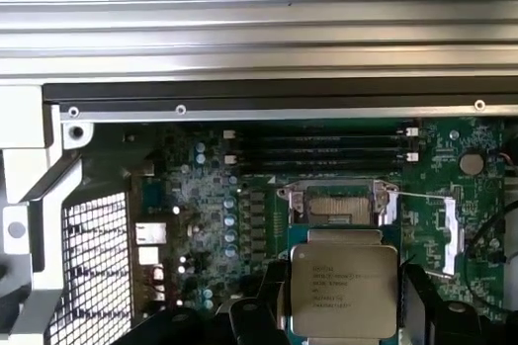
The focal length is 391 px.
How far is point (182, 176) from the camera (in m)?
0.332
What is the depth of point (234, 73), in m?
0.348
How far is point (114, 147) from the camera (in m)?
0.226
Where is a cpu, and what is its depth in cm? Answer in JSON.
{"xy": [343, 287], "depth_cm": 13.9}
